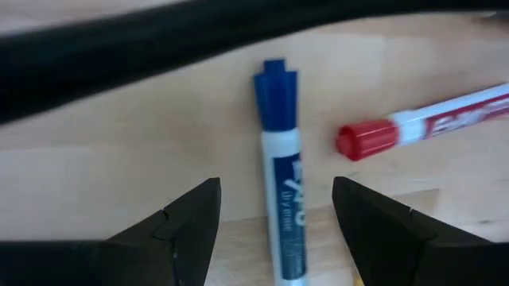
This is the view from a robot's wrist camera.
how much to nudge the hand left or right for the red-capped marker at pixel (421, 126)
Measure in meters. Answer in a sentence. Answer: I'd say 0.068 meters to the right.
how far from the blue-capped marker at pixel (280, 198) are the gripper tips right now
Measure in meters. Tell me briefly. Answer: Around 0.004 meters to the blue-capped marker at pixel (280, 198).
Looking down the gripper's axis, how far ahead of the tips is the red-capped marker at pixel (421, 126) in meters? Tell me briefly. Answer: Approximately 0.020 meters.
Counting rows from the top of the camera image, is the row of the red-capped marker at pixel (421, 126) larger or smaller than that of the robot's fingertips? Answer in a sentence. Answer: The row number is smaller for the red-capped marker at pixel (421, 126).
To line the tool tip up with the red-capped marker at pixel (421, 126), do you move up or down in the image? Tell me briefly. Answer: Up in the wrist-cam view.
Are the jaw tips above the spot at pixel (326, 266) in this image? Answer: Yes.
